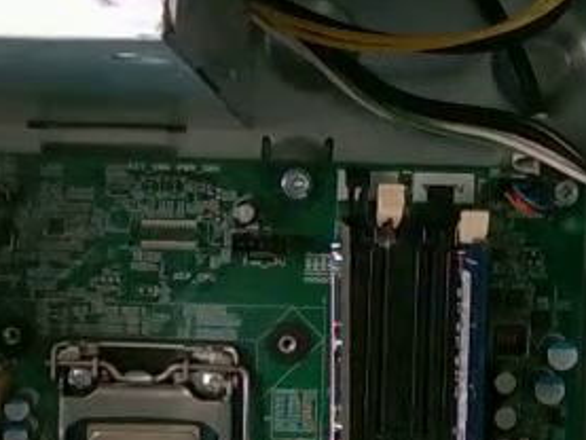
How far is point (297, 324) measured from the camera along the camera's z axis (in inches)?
8.94

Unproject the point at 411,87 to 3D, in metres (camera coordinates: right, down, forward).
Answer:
(0.032, -0.036, 0.230)

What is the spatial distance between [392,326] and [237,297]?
0.042 meters

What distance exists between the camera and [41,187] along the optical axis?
227 millimetres

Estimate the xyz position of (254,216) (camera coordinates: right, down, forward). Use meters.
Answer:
(-0.010, -0.001, 0.223)

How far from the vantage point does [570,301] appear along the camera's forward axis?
0.227 metres

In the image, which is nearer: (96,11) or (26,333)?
(96,11)

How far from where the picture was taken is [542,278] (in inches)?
8.95

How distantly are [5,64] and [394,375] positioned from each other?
142 millimetres

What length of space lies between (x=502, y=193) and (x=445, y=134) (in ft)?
0.076

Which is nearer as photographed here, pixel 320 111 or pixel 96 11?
pixel 96 11

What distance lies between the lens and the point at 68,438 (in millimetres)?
224

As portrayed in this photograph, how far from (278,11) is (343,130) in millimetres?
42

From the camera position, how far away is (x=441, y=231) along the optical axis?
0.215m

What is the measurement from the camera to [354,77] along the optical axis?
0.708ft

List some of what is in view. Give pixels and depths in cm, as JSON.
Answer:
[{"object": "slot bank", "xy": [411, 354], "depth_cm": 21.9}]

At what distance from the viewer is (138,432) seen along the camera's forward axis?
0.732 ft
